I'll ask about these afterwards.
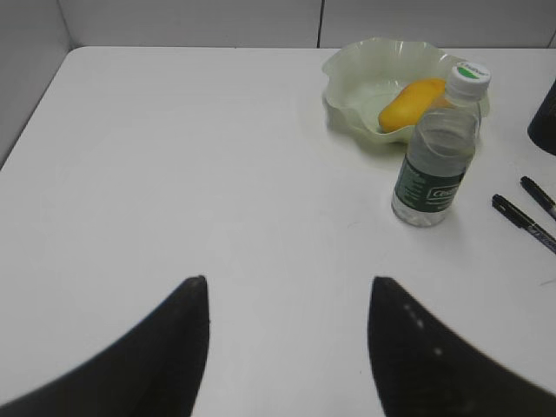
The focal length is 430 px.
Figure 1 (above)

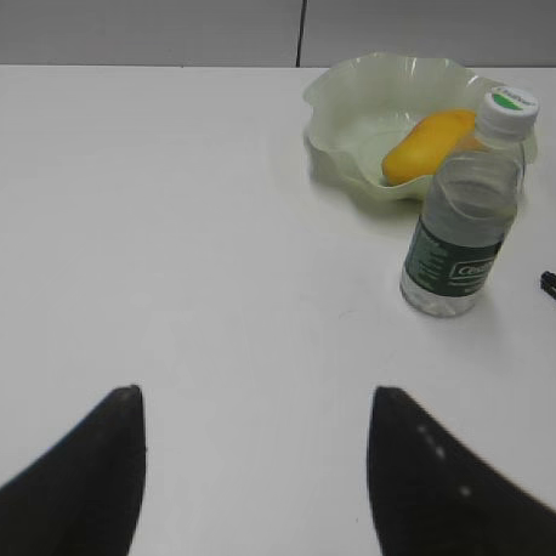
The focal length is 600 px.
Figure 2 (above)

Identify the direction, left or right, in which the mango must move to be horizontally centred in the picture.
Left.
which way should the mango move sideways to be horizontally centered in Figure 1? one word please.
Left.
